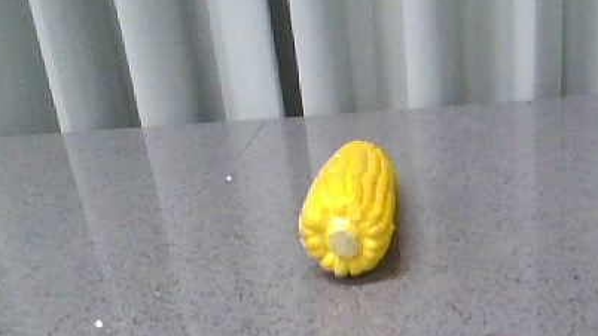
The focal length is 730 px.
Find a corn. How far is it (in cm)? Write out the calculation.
Pixel: (345, 222)
Edge pixels: (303, 205), (394, 211)
Span in pixels = √((394 - 303)² + (211 - 205)²) = 91 px
Actual span ≈ 4.9 cm
Depth = focal length × actual span / span in pixels = 730 × 4.9 / 91 = 39.3 cm
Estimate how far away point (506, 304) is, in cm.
35.7
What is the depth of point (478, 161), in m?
0.576
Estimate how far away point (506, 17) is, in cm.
72.3
